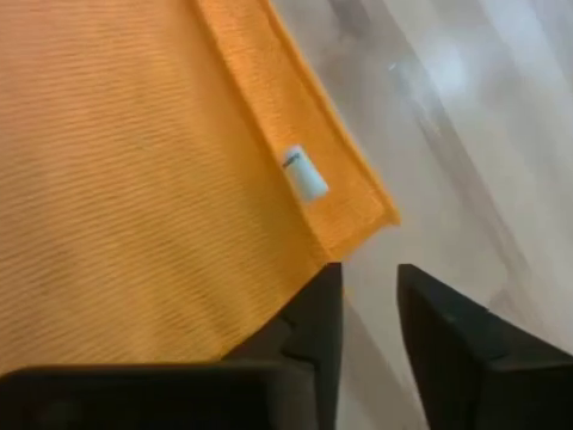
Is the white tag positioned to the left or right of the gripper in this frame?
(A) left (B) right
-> A
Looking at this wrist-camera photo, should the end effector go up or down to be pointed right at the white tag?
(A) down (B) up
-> B
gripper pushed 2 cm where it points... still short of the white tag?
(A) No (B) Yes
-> B
